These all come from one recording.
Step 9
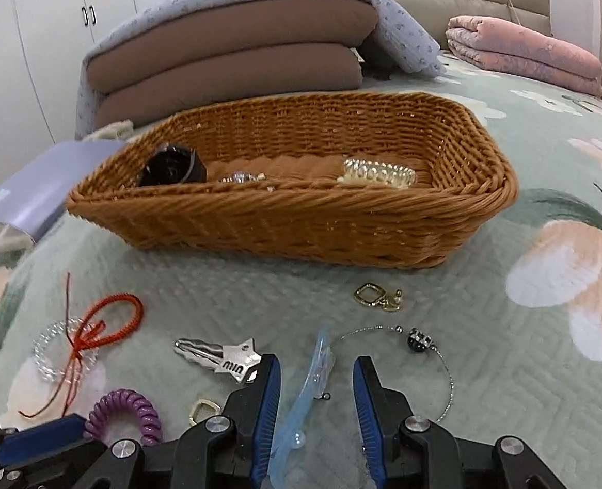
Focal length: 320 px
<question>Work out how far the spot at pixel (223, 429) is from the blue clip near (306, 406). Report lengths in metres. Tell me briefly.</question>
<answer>I get 0.051 m.</answer>
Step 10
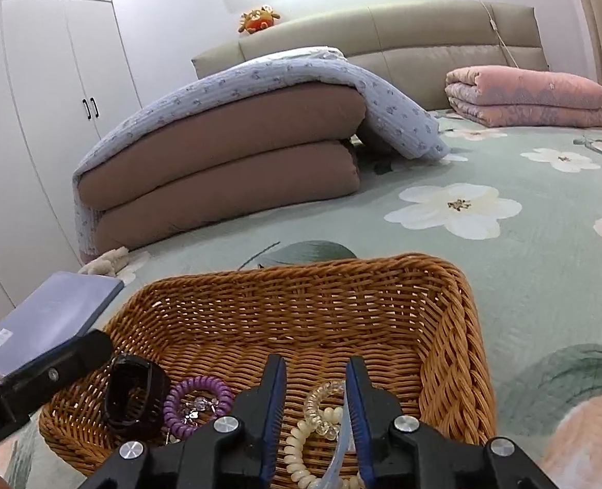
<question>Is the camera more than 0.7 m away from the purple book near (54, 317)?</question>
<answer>no</answer>
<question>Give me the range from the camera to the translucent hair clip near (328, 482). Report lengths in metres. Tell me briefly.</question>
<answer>That's 0.115 m.</answer>
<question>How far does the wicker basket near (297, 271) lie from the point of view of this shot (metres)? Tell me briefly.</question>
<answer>About 0.233 m.</answer>
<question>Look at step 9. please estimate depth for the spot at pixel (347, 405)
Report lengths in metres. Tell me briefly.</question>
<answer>Close to 0.118 m.</answer>
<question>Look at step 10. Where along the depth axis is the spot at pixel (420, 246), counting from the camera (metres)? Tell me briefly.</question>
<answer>Depth: 0.340 m.</answer>
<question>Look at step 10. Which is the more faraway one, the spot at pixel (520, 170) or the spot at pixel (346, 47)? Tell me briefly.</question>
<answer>I think the spot at pixel (346, 47).</answer>
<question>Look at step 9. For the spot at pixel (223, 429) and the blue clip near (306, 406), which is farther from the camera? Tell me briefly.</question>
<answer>The blue clip near (306, 406), it's more distant.</answer>
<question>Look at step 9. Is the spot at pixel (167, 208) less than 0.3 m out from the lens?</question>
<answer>yes</answer>
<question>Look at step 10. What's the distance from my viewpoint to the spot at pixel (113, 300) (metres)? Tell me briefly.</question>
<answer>That's 0.441 m.</answer>
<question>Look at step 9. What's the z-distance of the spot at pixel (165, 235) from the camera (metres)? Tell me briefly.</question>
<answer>0.197 m.</answer>
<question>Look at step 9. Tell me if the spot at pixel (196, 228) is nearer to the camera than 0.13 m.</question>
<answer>no</answer>
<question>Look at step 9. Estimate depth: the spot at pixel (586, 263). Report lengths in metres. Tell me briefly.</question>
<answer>About 0.152 m from the camera.</answer>
